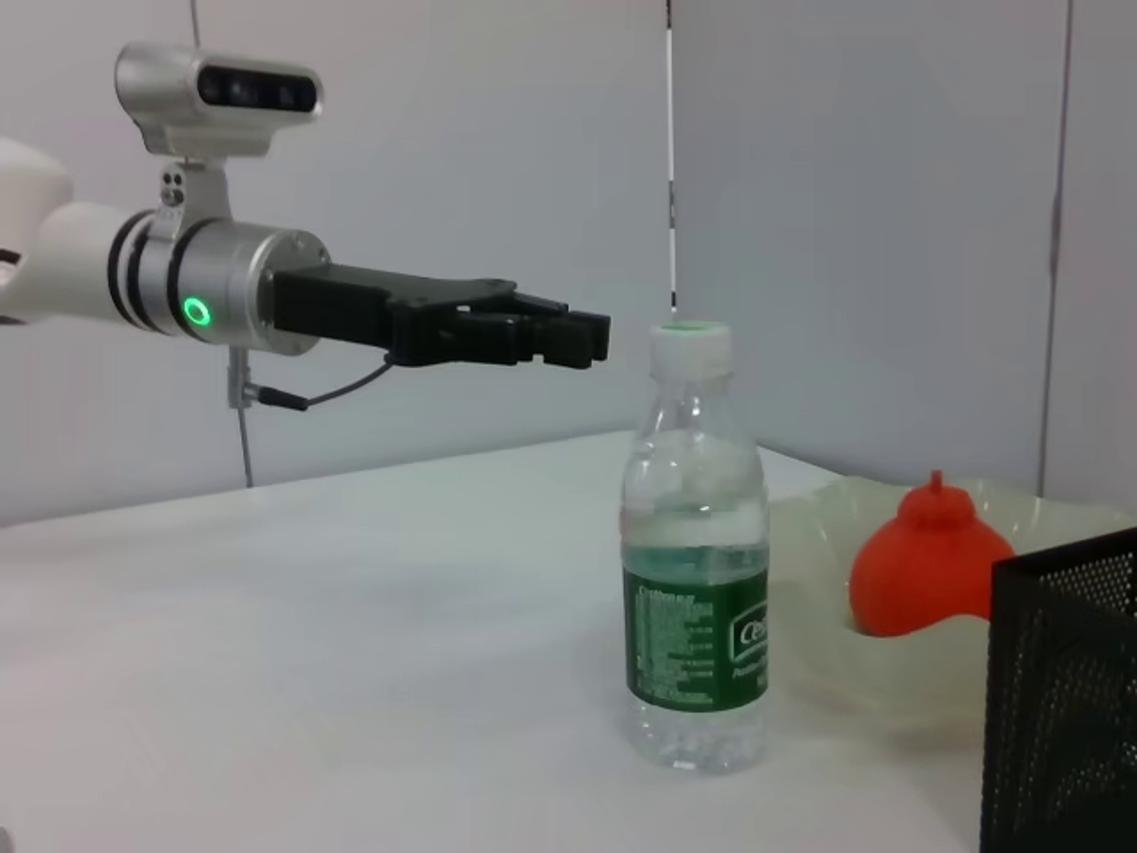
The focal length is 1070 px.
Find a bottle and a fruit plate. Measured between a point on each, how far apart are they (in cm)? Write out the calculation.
Bottle: pixel (693, 519), depth ≈ 41.3 cm
Fruit plate: pixel (926, 676), depth ≈ 43.9 cm
Difference across the image ≈ 11.7 cm
Depth difference = 43.9 − 41.3 = 2.6 cm
Distance = √(difference across the image² + depth difference²) = √(11.7² + 2.6²) = 12.0 cm
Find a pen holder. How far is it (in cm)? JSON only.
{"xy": [1059, 763], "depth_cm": 33.3}
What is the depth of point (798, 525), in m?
0.597
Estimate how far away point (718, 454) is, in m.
0.419
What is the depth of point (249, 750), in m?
0.472
